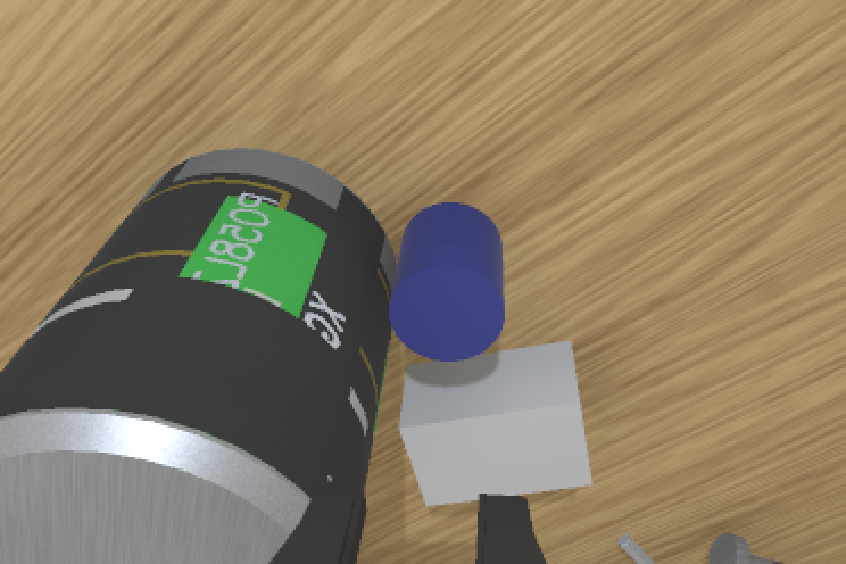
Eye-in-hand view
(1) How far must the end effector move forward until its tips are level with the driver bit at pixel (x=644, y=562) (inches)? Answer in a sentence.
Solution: Measured along the approach axis, the fingertips are short of the driver bit at pixel (x=644, y=562) by 4.3 in.
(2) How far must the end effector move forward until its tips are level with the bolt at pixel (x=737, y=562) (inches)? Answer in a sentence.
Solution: Measured along the approach axis, the fingertips are short of the bolt at pixel (x=737, y=562) by 3.9 in.
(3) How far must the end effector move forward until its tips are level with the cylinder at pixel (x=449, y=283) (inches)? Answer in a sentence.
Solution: Measured along the approach axis, the fingertips are short of the cylinder at pixel (x=449, y=283) by 3.1 in.
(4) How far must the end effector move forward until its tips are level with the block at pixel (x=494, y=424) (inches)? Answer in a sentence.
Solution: Measured along the approach axis, the fingertips are short of the block at pixel (x=494, y=424) by 3.3 in.
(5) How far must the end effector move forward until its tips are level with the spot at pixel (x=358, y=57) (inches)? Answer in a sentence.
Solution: Measured along the approach axis, the fingertips are short of the spot at pixel (x=358, y=57) by 4.4 in.
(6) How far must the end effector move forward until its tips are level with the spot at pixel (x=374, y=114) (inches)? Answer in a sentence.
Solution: Measured along the approach axis, the fingertips are short of the spot at pixel (x=374, y=114) by 4.4 in.
